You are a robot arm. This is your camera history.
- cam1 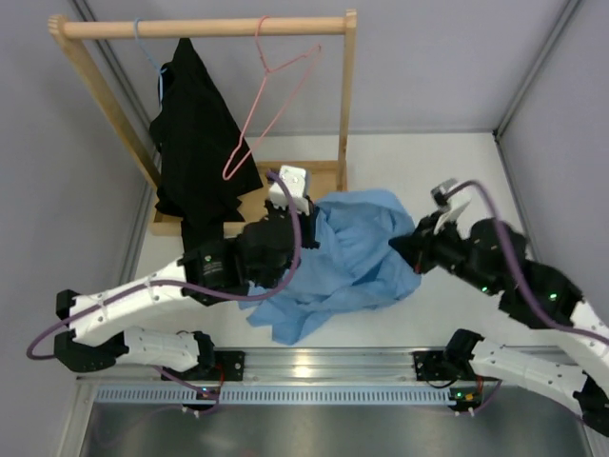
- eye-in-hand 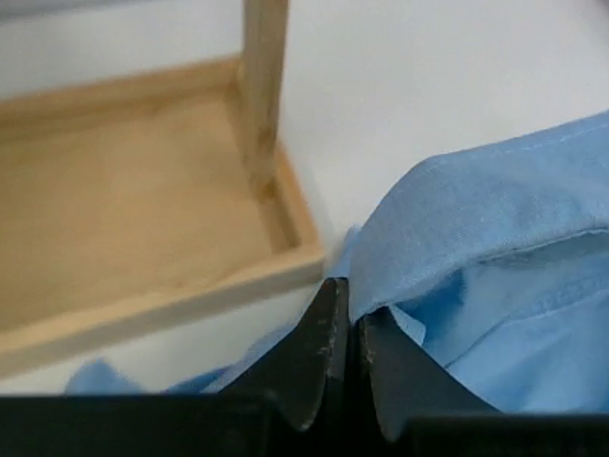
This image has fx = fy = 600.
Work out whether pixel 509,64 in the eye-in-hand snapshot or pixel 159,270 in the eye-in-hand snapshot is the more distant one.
pixel 509,64 in the eye-in-hand snapshot
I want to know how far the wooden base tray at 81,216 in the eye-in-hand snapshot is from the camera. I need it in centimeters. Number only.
55
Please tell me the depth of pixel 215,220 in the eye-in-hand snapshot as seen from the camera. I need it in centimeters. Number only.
56
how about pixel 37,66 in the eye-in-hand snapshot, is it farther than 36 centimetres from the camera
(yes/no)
yes
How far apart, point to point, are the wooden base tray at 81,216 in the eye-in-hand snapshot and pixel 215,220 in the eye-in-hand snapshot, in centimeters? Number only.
12
